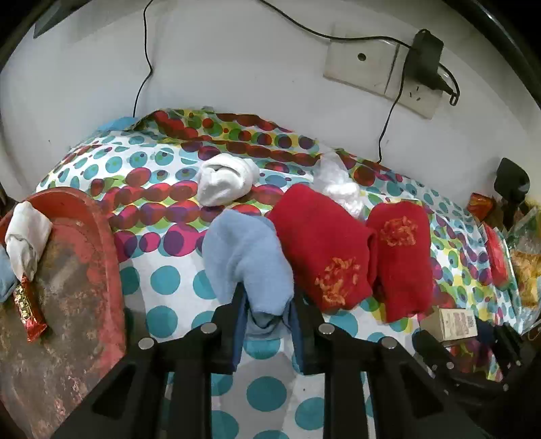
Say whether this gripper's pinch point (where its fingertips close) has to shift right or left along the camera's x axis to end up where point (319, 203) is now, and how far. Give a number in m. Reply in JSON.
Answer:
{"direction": "right", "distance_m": 0.037}

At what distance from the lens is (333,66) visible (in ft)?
0.614

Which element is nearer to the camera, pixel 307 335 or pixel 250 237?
pixel 307 335

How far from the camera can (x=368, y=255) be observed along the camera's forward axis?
0.407ft

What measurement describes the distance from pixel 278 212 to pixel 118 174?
20.7 cm

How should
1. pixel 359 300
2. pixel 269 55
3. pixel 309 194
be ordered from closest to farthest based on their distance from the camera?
1. pixel 359 300
2. pixel 309 194
3. pixel 269 55

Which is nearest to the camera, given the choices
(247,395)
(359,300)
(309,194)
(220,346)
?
(220,346)

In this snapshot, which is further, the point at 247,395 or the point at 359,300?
the point at 359,300

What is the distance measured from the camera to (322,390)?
10.3 centimetres

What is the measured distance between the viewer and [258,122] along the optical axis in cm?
26.8

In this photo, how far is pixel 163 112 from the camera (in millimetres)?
250

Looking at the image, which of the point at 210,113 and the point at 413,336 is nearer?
the point at 413,336

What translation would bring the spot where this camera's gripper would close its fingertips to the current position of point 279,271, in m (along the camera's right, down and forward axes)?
(0.007, -0.015, -0.027)

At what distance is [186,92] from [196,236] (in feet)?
0.768

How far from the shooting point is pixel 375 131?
0.795ft

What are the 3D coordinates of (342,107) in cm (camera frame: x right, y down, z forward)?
(10.1, -16.9, 23.0)

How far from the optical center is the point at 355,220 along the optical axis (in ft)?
0.437

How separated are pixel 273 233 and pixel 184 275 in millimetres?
78

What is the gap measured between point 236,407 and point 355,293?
0.342ft

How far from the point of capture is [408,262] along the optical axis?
0.131 metres

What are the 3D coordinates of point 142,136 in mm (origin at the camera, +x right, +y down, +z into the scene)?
(-186, -144, 244)

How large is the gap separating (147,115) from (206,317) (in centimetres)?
29.8

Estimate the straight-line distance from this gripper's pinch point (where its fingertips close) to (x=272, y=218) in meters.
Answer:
0.048

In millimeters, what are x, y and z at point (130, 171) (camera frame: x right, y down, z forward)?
(-169, -75, 207)

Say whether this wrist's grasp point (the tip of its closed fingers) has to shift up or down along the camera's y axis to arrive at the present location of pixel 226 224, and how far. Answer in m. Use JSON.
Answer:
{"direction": "up", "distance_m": 0.039}

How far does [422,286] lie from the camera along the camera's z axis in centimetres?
13.0

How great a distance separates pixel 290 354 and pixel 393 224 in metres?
0.124
